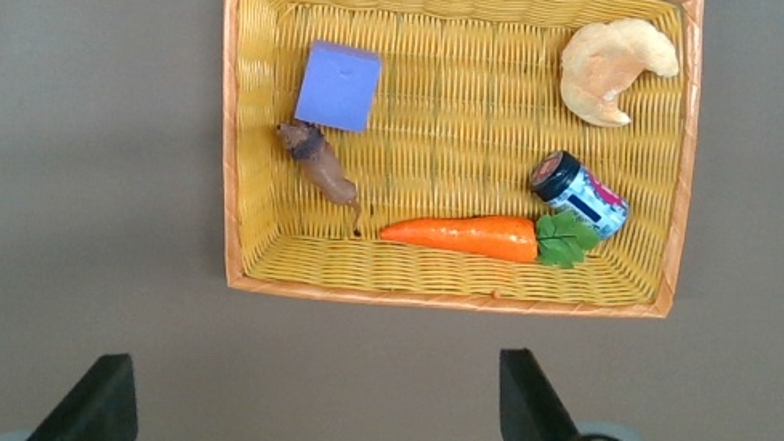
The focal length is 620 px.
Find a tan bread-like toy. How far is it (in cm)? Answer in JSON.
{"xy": [605, 58], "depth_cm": 51.4}
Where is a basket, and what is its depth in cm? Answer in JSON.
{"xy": [470, 111], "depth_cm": 57.2}
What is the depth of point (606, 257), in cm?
57.8
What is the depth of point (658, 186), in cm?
54.1
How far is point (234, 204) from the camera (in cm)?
51.9
